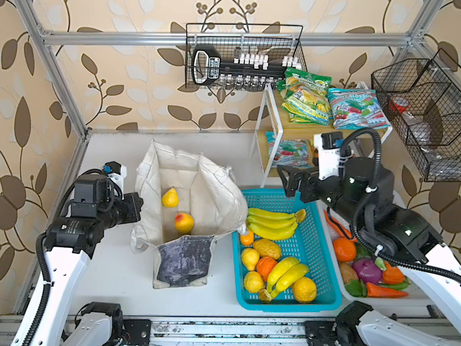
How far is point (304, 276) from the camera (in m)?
0.798
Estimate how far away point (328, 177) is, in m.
0.567
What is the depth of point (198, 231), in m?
0.920
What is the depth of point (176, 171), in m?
0.943
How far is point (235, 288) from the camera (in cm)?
75.0
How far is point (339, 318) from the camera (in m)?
0.681
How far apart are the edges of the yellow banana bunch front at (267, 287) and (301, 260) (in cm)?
14.1
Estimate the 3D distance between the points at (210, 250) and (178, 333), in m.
0.263
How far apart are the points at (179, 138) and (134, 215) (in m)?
0.602
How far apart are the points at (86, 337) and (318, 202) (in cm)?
70.7
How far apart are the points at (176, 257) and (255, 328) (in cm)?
29.5
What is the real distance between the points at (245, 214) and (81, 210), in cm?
40.5
